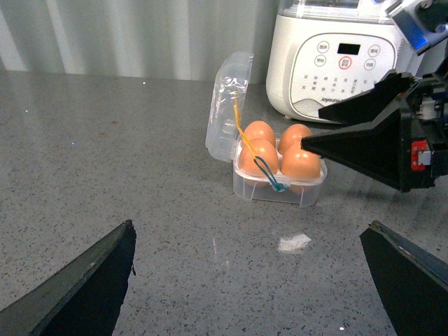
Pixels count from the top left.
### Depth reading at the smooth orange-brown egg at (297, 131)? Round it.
33 centimetres

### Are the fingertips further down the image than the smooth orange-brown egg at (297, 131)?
yes

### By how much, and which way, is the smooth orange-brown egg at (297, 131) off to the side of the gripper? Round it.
8 centimetres right

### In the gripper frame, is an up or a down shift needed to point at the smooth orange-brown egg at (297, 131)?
down

